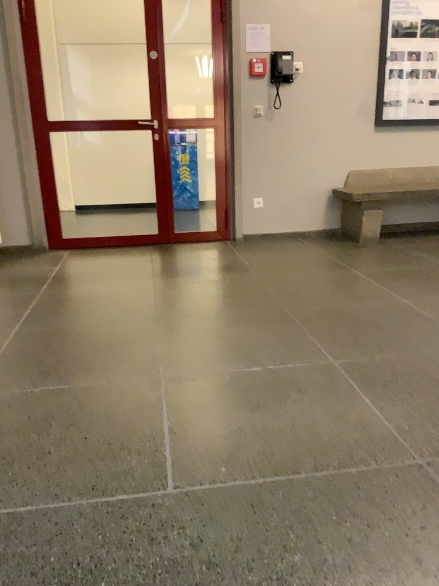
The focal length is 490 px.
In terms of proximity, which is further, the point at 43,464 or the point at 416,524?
the point at 43,464

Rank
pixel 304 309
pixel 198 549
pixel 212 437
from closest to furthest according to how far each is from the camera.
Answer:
pixel 198 549, pixel 212 437, pixel 304 309

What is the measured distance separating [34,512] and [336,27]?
14.3 feet

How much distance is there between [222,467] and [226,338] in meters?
0.97

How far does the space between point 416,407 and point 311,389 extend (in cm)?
37

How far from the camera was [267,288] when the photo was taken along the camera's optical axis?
311 centimetres

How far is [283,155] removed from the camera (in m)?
4.45

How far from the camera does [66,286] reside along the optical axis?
3.31 m

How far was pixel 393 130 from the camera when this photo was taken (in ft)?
14.7

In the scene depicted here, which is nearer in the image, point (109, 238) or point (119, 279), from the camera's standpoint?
point (119, 279)

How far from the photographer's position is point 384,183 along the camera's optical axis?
430 cm

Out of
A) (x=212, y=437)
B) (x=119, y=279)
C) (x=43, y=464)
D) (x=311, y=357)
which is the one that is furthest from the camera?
(x=119, y=279)

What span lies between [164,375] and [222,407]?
345mm

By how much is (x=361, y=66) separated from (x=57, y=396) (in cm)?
390

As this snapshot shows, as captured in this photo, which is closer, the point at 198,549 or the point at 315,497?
the point at 198,549

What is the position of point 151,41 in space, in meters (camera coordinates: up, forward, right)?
(2.05, 4.08, -0.57)

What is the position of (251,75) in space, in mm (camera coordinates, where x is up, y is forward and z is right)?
(1823, 4211, 285)

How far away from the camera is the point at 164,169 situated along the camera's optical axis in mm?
4410

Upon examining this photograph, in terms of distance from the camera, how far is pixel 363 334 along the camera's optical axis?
7.75ft

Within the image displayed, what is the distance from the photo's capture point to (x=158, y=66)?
13.6 feet

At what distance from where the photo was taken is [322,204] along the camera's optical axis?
4.62 m

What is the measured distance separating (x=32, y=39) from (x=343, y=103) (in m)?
2.68

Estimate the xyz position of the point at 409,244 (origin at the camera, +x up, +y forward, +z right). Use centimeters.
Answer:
(36, 418, 164)
